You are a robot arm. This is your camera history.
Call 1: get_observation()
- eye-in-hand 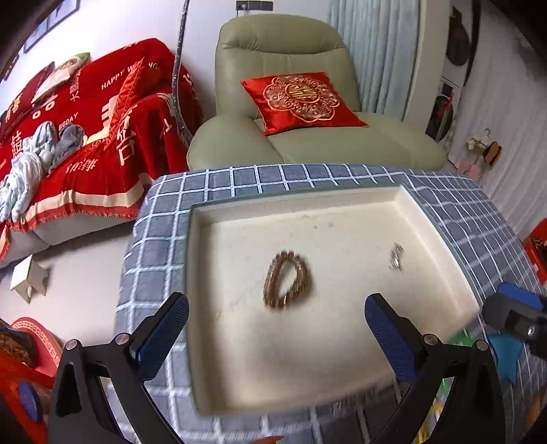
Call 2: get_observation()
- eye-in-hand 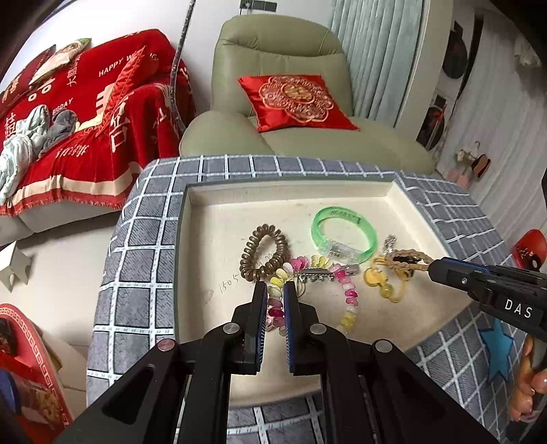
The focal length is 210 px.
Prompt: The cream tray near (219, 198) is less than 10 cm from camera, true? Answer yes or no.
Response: No.

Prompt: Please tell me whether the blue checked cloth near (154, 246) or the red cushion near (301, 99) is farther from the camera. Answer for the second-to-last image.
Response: red cushion

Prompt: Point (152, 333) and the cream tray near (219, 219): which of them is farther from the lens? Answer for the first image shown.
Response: cream tray near (219, 219)

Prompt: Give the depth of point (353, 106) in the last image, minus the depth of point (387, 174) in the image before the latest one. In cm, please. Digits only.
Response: 70.3

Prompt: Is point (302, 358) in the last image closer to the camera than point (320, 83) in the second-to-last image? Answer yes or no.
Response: Yes.

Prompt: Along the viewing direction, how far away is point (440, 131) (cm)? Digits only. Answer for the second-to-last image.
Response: 107.0

